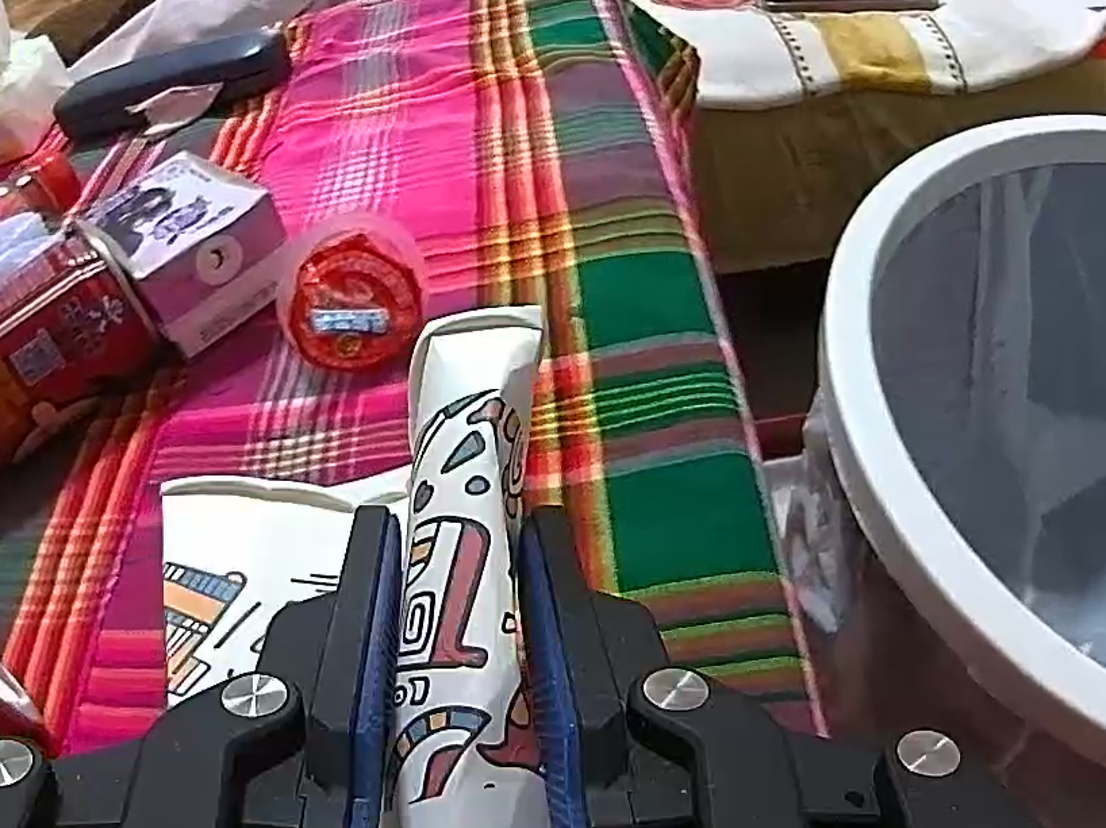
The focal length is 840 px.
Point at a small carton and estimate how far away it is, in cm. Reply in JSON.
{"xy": [199, 234], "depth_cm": 24.5}
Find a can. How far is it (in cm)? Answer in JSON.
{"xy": [34, 355], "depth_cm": 22.4}
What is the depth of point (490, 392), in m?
0.11
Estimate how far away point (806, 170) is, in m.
0.57
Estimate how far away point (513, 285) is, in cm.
24.8
